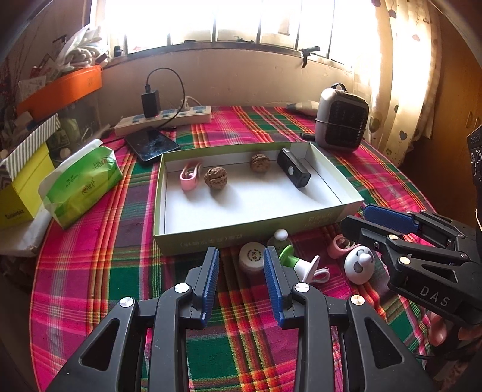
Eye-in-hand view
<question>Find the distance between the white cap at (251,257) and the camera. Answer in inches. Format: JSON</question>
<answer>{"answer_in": 6.3}</answer>
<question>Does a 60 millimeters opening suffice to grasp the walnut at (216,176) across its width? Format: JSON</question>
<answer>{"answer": true}</answer>
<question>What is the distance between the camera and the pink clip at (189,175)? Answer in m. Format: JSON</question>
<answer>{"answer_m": 0.237}</answer>
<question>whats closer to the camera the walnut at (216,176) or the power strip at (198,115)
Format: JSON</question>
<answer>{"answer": "walnut"}</answer>
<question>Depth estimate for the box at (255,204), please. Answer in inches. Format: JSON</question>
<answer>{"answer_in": 9.0}</answer>
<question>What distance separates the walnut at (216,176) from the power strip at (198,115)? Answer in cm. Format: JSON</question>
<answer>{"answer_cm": 25.5}</answer>
